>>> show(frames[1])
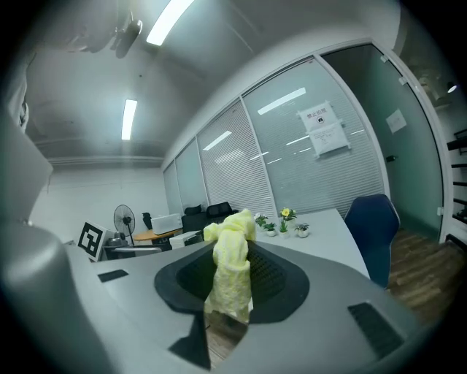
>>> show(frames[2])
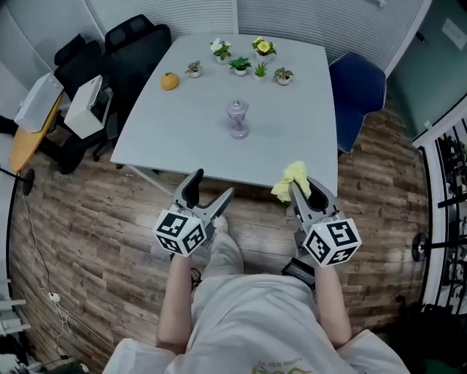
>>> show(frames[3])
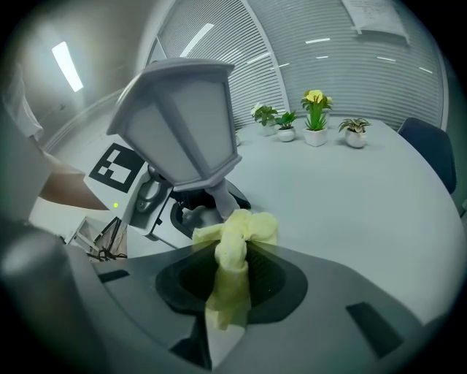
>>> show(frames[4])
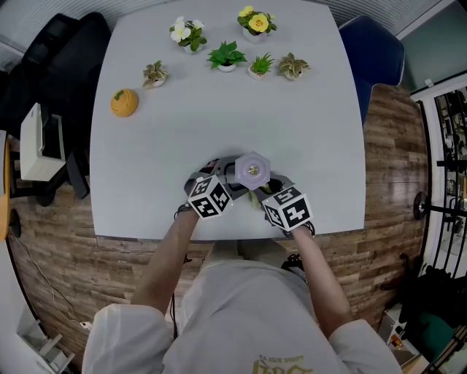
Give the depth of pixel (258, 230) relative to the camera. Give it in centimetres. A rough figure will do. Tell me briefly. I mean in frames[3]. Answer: The depth is 9 cm.
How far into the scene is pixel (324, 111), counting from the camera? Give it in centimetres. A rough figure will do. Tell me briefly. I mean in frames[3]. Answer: The camera is 29 cm from pixel (324, 111).
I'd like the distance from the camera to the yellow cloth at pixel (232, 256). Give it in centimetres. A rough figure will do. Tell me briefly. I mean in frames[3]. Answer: I'd estimate 7 cm.
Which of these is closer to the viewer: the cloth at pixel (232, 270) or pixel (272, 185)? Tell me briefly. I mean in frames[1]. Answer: It looks like the cloth at pixel (232, 270) is nearer.
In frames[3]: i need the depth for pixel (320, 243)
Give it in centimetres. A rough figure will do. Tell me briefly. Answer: 10 cm or so.
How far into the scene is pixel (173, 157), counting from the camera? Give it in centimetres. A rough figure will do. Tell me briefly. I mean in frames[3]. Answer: It's about 6 cm away.
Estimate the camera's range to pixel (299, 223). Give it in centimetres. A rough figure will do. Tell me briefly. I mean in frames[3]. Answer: 13 cm from the camera.
